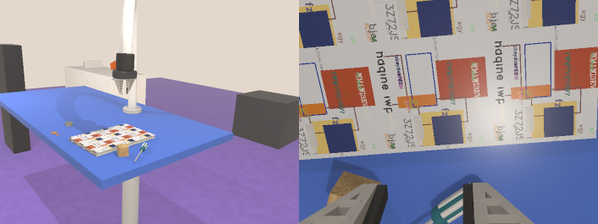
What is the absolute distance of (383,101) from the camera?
0.243 meters

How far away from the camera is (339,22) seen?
22.5 cm

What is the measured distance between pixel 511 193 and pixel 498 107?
0.251 feet

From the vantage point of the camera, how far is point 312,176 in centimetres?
28.1

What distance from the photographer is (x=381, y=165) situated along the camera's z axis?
27.3cm

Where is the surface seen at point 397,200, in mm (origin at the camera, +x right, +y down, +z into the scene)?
(-40, 70, 284)

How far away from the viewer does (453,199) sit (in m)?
0.267

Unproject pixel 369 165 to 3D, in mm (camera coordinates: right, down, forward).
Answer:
(-59, 40, 274)

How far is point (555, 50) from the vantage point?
0.224 m

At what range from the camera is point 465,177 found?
0.274m

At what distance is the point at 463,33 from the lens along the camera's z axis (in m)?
0.223

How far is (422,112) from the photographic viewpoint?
0.800 feet

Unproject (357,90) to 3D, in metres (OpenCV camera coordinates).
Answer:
(-0.061, -0.014, 0.241)
